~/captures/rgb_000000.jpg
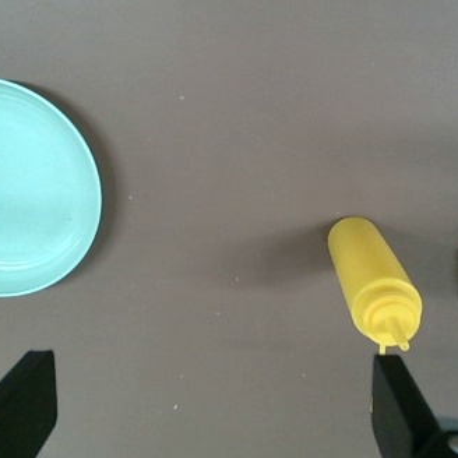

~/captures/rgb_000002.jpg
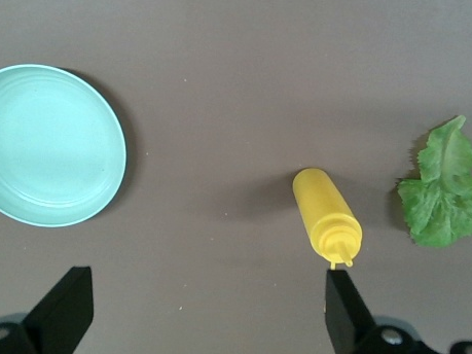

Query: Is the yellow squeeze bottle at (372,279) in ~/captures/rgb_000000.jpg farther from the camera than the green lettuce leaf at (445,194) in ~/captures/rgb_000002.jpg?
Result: No
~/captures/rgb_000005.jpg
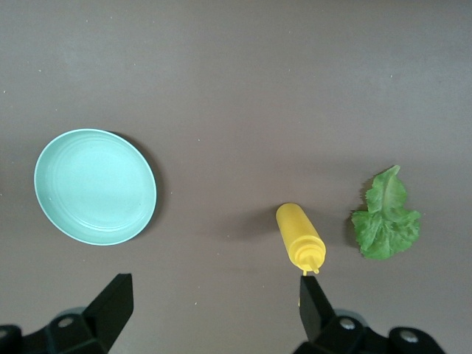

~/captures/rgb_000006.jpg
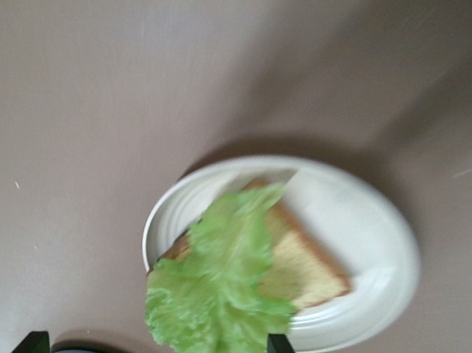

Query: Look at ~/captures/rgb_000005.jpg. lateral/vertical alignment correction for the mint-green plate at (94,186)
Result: 22.9 centimetres left, 0.9 centimetres up
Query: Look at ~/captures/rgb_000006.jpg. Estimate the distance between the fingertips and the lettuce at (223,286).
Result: 11.5 centimetres
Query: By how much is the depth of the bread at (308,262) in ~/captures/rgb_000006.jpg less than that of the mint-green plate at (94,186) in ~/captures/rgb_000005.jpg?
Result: 21.7 centimetres
